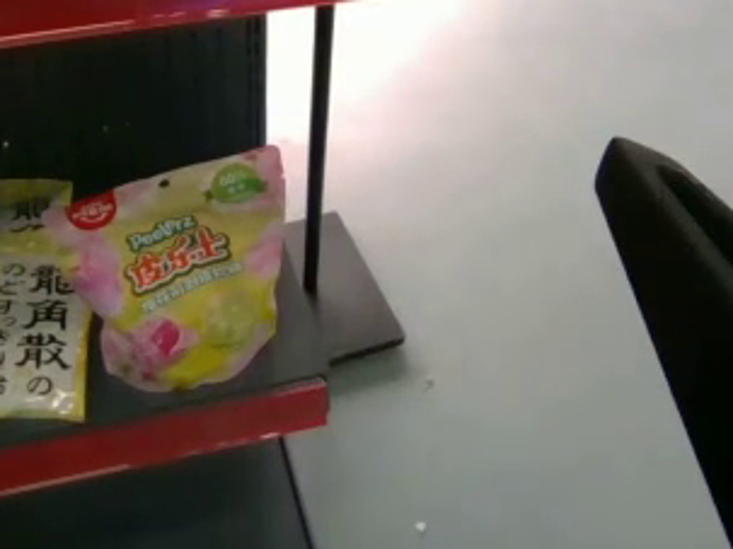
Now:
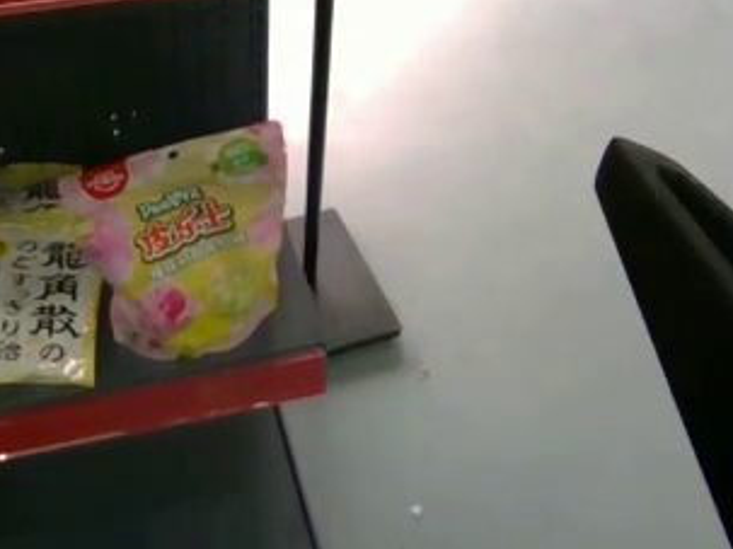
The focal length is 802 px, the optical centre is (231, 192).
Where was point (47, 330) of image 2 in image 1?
[34, 361]
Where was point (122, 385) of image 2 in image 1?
[114, 419]
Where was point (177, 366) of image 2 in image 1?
[172, 398]
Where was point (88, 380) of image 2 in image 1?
[78, 414]
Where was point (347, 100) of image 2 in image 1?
[347, 98]
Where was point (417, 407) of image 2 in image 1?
[420, 417]
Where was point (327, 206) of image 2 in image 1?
[329, 210]
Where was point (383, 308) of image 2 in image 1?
[385, 314]
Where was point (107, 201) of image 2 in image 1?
[95, 233]
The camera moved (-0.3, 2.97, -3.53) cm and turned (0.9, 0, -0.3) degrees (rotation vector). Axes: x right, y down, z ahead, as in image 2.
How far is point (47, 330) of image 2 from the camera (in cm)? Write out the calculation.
Same point in image 1: (34, 361)
Lens distortion: small
Corrected for the turn = (34, 361) rotated by (-0.9, 0, 0.3) degrees = (32, 373)
Disparity in y = 373 − 330 = 43 px
Pixels from centre = 373 − 192 = 181 px
Depth = (focal length × move down − pixels from centre × move ahead) / disparity = (802 × 2.97 − 181 × (-3.53)) / 43 = (2381.94 − (-638.93)) / 43 = 3020.87 / 43 = 70.3 cm
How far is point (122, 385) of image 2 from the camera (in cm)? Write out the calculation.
Same point in image 1: (114, 419)
Lens distortion: small
Corrected for the turn = (114, 419) rotated by (-0.9, 0, 0.3) degrees = (112, 432)
Disparity in y = 432 − 385 = 47 px
Pixels from centre = 432 − 192 = 240 px
Depth = (focal length × move down − pixels from centre × move ahead) / disparity = (802 × 2.97 − 240 × (-3.53)) / 47 = (2381.94 − (-847.2)) / 47 = 3229.14 / 47 = 68.7 cm
